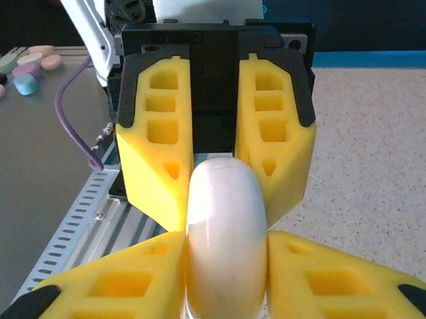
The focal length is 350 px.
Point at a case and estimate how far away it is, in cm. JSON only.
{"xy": [227, 214], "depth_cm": 8.4}
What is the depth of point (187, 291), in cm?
8.4
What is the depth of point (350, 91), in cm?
59.9
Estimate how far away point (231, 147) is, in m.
0.182
